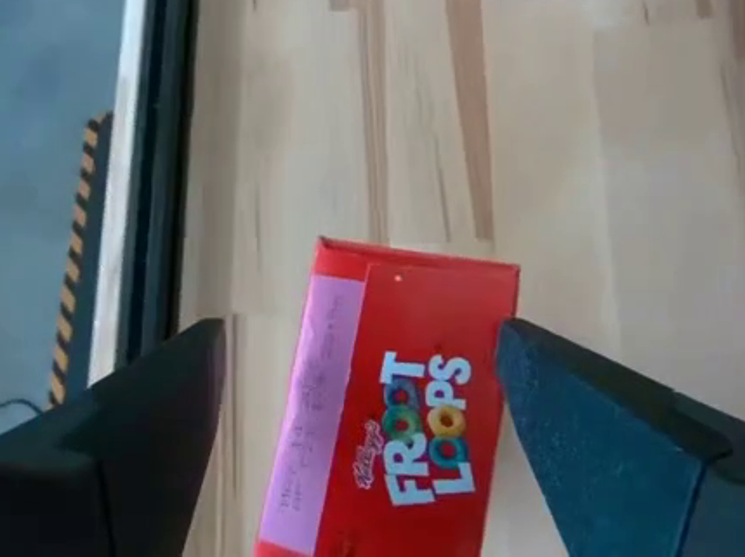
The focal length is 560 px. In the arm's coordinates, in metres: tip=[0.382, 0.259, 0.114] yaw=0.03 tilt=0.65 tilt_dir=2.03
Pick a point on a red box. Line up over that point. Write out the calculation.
Red box: at (391, 425)
Where the gripper would land: (376, 348)
Error right in the picture ≈ 0.003 m
Error up in the picture ≈ -0.015 m
Picture right, in the arm's axes = (cos(yaw), sin(yaw)) = (cos(0.03), sin(0.03)) = (1.000, 0.030)
Picture up, in the arm's axes = (-sin(yaw), cos(yaw)) = (-0.030, 1.000)
Move = error right × picture right + error up × picture up = 0.003 × (1.000, 0.030) + (-0.015) × (-0.030, 1.000) = (0.003, -0.015) m
Target = tip + move = (0.382, 0.259) + (0.003, -0.015) = (0.385, 0.244) m
Distance to move = √(0.003² + (-0.015)²) = 0.015 m
Lined up before the move (within 0.02 m)? 0.015 < 0.02, so yes
